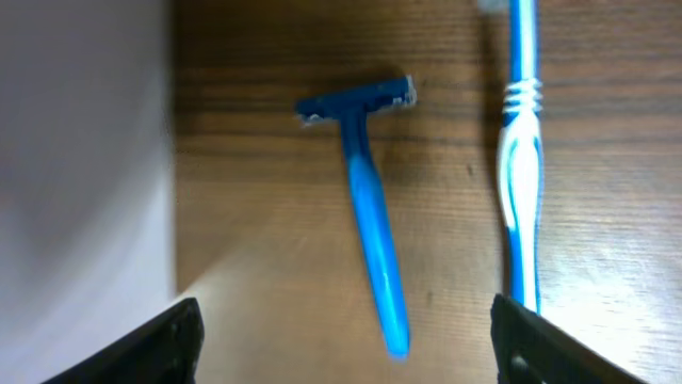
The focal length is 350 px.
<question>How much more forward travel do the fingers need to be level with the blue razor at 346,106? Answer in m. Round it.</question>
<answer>That'd be 0.05 m.</answer>
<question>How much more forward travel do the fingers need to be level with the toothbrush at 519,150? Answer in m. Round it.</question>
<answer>That'd be 0.03 m.</answer>
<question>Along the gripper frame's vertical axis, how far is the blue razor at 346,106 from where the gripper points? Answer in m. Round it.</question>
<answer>The up/down move of the end effector in its own frame that lines it up with the blue razor at 346,106 is 0.05 m up.</answer>
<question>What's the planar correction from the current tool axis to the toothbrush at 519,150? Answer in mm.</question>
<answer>Move the gripper 58 mm right and 37 mm up.</answer>
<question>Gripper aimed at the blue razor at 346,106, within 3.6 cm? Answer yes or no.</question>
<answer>No</answer>
